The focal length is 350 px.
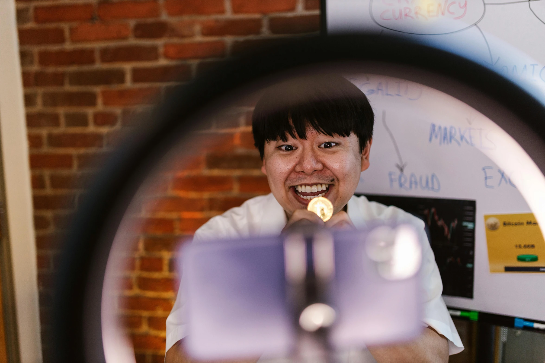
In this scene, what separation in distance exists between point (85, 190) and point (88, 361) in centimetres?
15

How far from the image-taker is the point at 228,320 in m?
0.29

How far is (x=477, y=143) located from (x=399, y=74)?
198 millimetres

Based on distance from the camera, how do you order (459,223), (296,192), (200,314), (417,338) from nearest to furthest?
(200,314), (417,338), (296,192), (459,223)

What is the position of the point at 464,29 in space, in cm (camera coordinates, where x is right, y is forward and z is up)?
(42, 77, 33)

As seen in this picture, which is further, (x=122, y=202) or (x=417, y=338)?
(x=417, y=338)

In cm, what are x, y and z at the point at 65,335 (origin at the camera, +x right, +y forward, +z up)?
(-19, 32, -14)

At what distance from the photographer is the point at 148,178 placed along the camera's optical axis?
326mm

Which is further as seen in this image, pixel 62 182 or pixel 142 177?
pixel 62 182

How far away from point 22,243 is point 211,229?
2.42 ft

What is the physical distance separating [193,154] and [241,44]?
0.32 metres

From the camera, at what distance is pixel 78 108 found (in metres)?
1.05

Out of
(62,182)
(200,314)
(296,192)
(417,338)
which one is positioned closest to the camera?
(200,314)

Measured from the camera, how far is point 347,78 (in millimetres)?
547

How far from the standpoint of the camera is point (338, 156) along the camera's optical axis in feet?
1.95

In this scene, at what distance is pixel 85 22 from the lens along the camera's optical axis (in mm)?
997

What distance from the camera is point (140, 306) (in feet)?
3.71

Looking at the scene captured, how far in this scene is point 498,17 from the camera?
75 centimetres

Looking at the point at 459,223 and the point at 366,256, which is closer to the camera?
the point at 366,256

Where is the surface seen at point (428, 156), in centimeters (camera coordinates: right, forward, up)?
(38, 85, 6)

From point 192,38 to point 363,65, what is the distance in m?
0.76

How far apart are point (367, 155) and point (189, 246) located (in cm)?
51

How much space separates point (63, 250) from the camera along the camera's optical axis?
1.01ft
